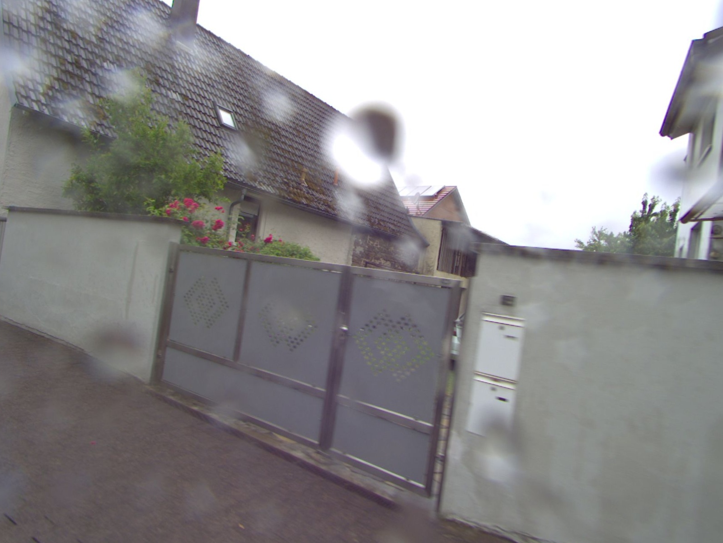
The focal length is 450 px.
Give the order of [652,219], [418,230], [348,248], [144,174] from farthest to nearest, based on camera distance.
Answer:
[652,219] → [418,230] → [348,248] → [144,174]

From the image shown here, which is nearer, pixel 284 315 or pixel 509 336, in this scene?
pixel 509 336

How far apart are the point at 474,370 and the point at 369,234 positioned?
23.7ft

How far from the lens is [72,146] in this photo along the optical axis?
8648mm

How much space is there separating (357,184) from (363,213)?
168 centimetres

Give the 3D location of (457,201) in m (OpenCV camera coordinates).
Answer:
(7.95, -5.55, 36.74)

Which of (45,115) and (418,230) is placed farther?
(418,230)

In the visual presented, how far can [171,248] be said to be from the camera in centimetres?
517

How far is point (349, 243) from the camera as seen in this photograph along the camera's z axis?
49.2ft

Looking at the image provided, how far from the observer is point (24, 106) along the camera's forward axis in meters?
7.68

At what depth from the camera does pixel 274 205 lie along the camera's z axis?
1248cm

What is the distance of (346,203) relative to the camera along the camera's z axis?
1524 centimetres

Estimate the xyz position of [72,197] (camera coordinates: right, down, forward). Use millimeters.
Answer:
(-4922, -1215, 7677)

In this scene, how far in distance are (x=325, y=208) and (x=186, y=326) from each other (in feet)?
29.6

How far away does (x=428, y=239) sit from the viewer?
1800 centimetres

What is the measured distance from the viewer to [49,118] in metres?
7.85

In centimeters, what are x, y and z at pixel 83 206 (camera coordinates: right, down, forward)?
(-479, -108, 775)

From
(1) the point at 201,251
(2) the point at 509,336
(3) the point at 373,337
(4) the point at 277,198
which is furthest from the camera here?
(4) the point at 277,198

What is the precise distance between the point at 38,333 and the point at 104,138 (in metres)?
3.82

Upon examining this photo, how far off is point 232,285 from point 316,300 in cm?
109

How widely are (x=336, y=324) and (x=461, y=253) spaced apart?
53.2 feet

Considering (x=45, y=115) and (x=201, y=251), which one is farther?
(x=45, y=115)

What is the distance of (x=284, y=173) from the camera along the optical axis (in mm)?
13209
